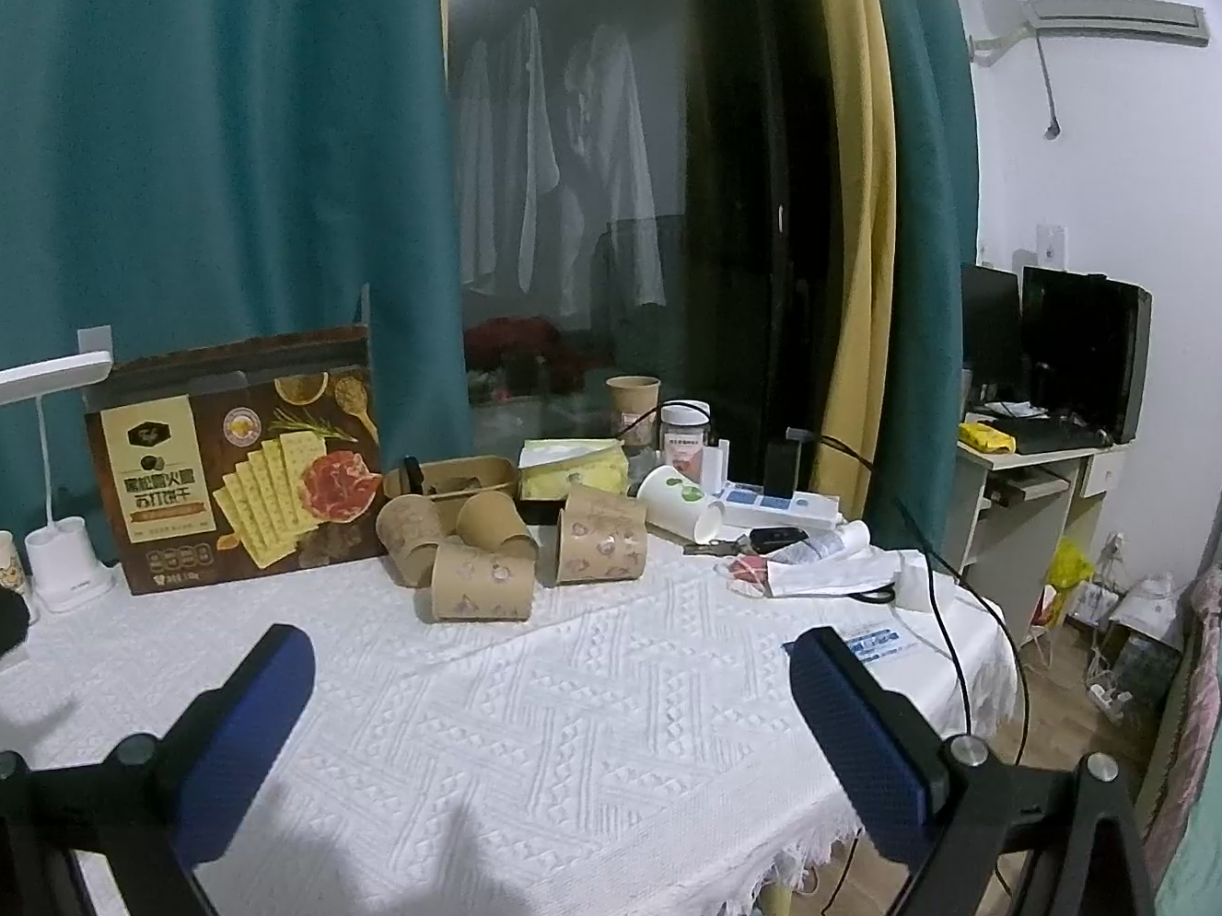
<question>Judging by true size rather than image size, which is smaller: the cracker box @ 236,458 or the brown paper cup @ 476,584?
[a] the cracker box [b] the brown paper cup</question>
<answer>[b]</answer>
<question>When the yellow tissue pack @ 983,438 is moved to the white cup @ 680,508, does it go right or left in the photo?
[a] right [b] left</question>
<answer>[b]</answer>
<question>Against the white cup @ 680,508, is the cracker box @ 236,458 positioned right or left in this shot?
[a] left [b] right</question>
<answer>[a]</answer>
<question>To reach the yellow tissue pack, which is stationary, would the brown paper cup @ 476,584 move closer to the camera or farther from the camera?
[a] farther [b] closer</question>
<answer>[a]</answer>
<question>Compared with the brown paper cup @ 476,584, is the cracker box @ 236,458 on the right or the left in the picture?
[a] right [b] left</question>
<answer>[b]</answer>
<question>In the image, is the yellow tissue pack down or up with respect to the brown paper cup @ 476,584?
[a] down [b] up</question>
<answer>[b]</answer>
<question>For the yellow tissue pack to reach the cracker box @ 236,458, which depth direction relative to the camera is needed: farther or closer?
[a] farther [b] closer</question>
<answer>[b]</answer>
<question>So to get the white cup @ 680,508 to the yellow tissue pack, are we moving it closer to the camera or farther from the camera?
[a] farther [b] closer</question>
<answer>[a]</answer>
